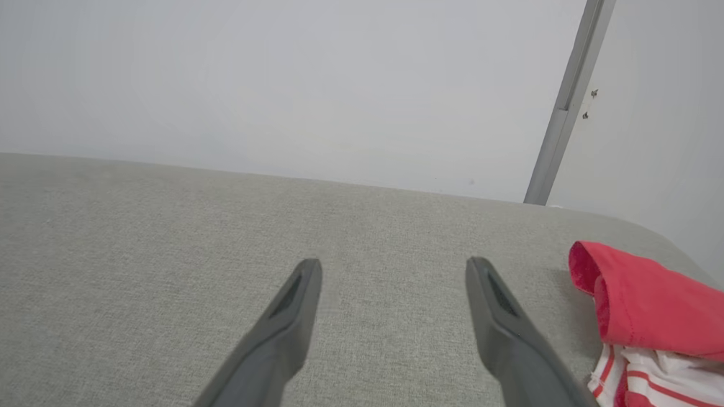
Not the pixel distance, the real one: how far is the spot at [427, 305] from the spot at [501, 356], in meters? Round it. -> 0.20 m
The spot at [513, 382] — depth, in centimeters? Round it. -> 7 cm
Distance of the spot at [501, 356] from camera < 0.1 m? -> yes
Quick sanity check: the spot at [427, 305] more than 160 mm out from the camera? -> yes
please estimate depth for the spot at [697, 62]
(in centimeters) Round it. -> 54 cm
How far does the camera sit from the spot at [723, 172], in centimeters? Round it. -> 62 cm
